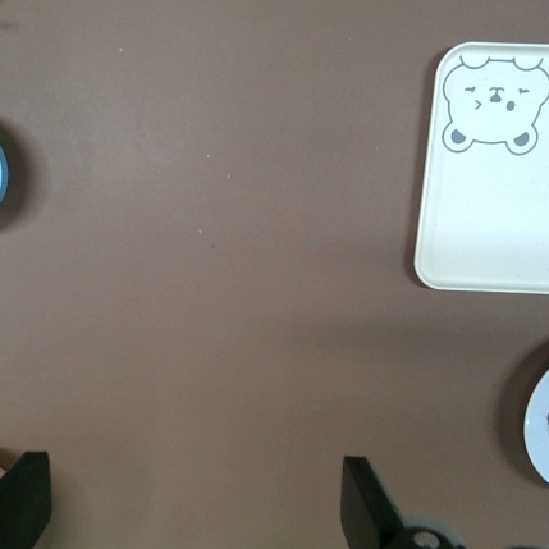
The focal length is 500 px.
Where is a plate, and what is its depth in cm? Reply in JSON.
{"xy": [526, 207], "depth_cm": 56.0}
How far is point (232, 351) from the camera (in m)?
0.609
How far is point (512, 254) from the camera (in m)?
0.571
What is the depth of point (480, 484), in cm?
63.5
